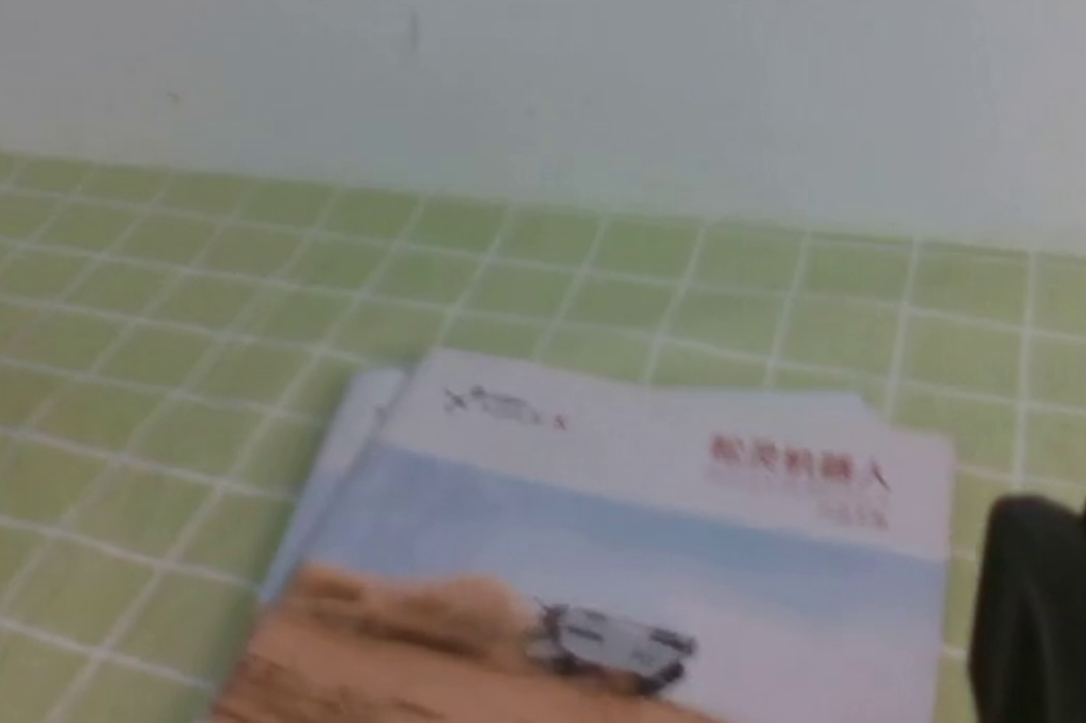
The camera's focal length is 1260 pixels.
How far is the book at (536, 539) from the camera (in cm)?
44.6
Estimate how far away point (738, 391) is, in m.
0.514
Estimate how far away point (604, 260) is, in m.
0.598
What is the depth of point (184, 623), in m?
0.445
